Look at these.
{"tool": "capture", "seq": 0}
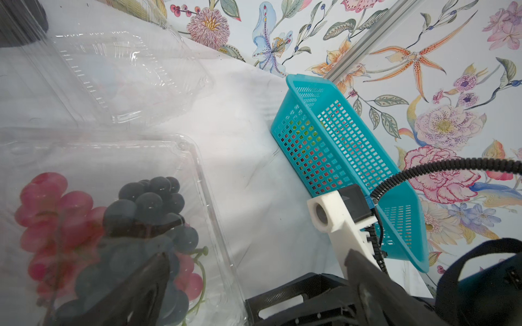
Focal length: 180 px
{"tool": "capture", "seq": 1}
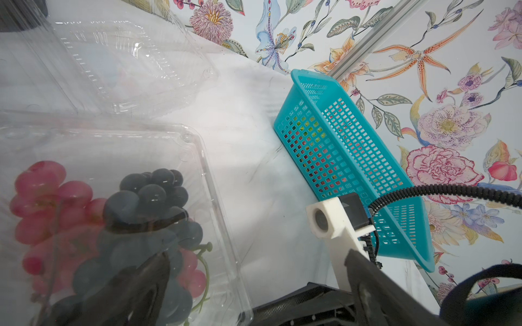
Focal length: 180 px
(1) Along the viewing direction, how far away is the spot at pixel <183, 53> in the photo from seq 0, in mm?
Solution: 344 mm
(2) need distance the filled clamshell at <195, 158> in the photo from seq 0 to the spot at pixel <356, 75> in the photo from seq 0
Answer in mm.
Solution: 637 mm
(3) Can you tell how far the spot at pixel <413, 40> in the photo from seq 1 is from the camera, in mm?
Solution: 522 mm
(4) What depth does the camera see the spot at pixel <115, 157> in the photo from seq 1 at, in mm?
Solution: 179 mm
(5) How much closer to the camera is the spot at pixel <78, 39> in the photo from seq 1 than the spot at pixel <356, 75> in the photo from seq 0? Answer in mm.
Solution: 420 mm
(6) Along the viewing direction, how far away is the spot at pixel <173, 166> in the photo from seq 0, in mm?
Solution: 222 mm
